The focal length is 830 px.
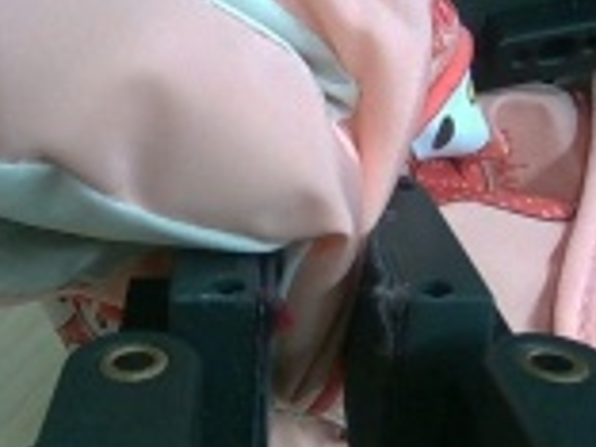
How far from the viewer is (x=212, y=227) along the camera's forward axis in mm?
81

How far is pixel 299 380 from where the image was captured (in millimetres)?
94

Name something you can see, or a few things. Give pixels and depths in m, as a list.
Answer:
- fabric (311,361): 0.093 m
- glove (36,36): 0.072 m

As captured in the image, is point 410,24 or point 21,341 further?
point 21,341

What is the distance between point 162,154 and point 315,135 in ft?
0.050

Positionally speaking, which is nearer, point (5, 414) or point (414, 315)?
point (414, 315)

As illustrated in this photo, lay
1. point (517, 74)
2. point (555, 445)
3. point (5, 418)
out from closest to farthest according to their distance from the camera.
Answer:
1. point (555, 445)
2. point (517, 74)
3. point (5, 418)

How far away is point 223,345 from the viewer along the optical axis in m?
0.077

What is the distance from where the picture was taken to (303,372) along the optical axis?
0.306 feet

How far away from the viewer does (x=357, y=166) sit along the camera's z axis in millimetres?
86

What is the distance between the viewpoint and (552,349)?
7.1 cm

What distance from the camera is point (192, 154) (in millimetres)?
77

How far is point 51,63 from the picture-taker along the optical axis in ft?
0.236

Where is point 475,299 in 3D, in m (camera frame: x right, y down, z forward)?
(0.015, 0.007, 0.075)

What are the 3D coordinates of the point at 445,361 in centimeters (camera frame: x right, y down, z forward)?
(1.3, 1.2, 7.5)

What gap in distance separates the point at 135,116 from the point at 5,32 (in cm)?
1.4
